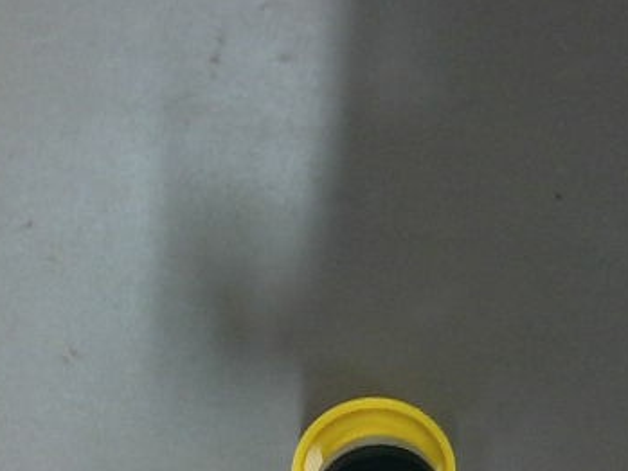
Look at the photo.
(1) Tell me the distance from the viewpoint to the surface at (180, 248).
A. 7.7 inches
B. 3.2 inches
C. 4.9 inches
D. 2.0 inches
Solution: A.
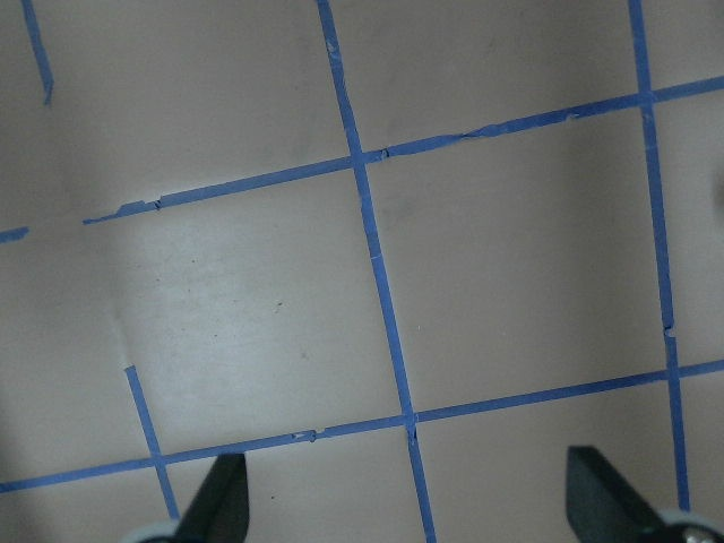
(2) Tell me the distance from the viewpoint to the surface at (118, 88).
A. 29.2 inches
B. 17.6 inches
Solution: B.
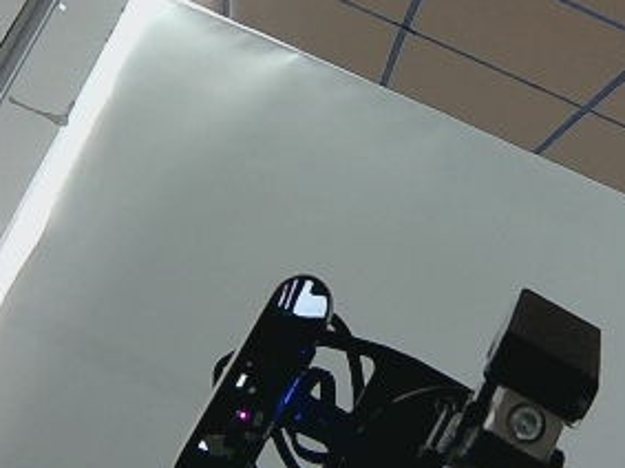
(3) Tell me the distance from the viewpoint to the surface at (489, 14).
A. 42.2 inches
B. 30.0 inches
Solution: A.
